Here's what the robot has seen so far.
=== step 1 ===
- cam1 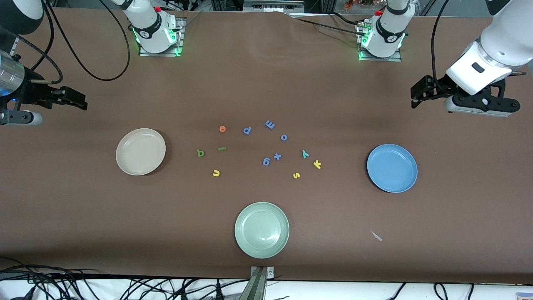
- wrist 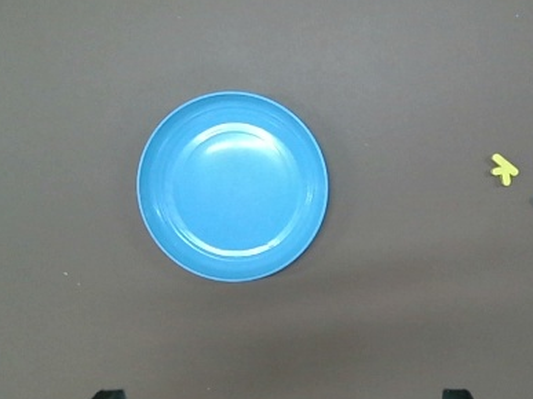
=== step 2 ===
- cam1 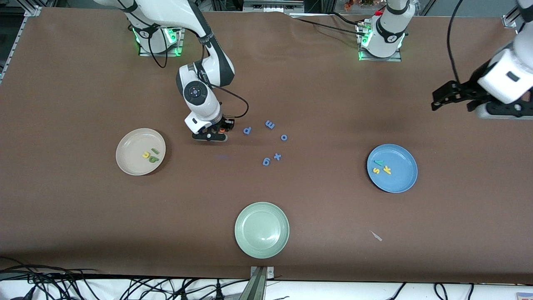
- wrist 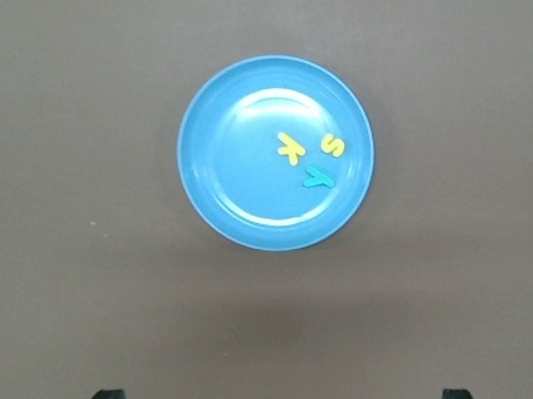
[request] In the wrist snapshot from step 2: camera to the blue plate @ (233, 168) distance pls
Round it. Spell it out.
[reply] fifty-five centimetres
